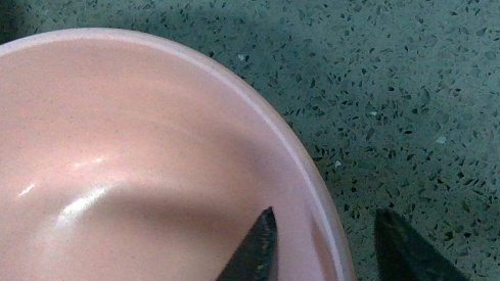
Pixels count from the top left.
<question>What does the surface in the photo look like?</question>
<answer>Dark grey-green with pale speckles</answer>
<question>How much distance separates the camera from the deep pink bowl at (75, 216)?</question>
<answer>approx. 14.2 centimeters</answer>
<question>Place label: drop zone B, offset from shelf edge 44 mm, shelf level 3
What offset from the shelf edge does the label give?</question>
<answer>44 mm</answer>
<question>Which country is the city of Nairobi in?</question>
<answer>Nairobi is in Kenya.</answer>
<question>Can you see if the deep pink bowl at (75, 216) is left of the fingertips?</question>
<answer>yes</answer>
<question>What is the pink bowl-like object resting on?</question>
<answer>The pink bowl-like object is on a dark, speckled surface.</answer>
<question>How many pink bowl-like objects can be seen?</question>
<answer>One</answer>
